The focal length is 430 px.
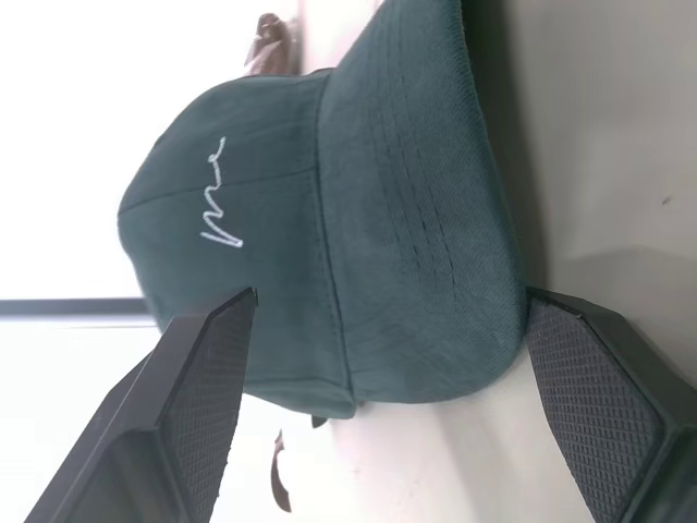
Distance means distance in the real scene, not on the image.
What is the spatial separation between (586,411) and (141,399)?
7.3cm

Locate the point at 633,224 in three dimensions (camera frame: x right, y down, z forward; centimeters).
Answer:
(5.4, -0.7, 8.1)

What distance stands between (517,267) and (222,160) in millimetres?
129

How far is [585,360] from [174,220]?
0.551 feet

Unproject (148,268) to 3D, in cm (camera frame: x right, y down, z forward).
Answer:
(-9.7, 0.3, 20.6)

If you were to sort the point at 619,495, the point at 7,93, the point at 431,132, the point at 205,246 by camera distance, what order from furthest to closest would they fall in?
the point at 7,93
the point at 205,246
the point at 431,132
the point at 619,495

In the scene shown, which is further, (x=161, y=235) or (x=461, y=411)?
(x=161, y=235)

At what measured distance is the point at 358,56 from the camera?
0.440 ft

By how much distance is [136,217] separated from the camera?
20.1 centimetres

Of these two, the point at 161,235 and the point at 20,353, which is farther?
the point at 20,353

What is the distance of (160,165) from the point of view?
7.78 inches

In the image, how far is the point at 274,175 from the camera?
165 millimetres

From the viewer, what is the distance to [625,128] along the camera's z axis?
0.273 feet

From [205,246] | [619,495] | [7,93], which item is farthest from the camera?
[7,93]

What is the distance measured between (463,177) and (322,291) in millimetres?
81

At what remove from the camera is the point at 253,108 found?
0.607 ft

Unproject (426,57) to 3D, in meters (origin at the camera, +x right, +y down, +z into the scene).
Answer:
(0.018, -0.049, 0.101)

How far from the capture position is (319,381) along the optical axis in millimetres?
185

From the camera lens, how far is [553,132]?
3.93 inches

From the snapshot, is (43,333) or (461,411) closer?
(461,411)

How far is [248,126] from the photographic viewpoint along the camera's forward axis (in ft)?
0.59

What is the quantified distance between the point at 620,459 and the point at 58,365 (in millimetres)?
934

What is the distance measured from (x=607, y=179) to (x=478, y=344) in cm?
4.9
